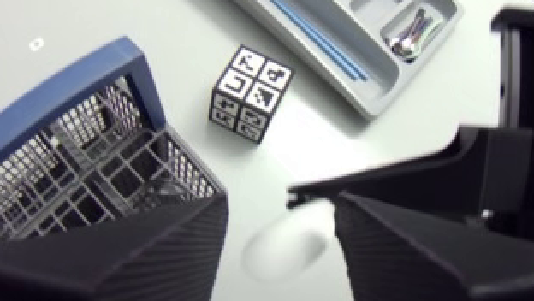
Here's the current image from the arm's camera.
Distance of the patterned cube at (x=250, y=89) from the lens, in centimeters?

35.2cm

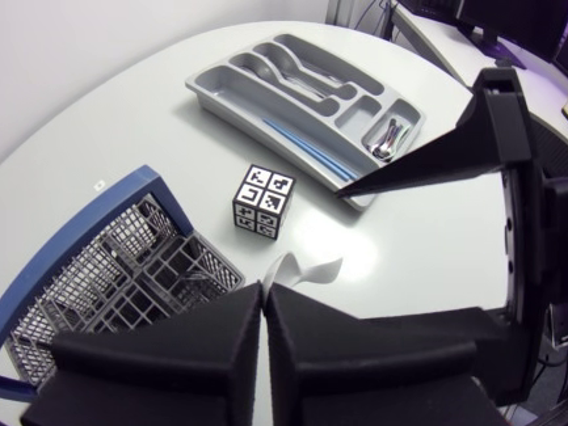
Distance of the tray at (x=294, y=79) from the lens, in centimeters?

55.6cm

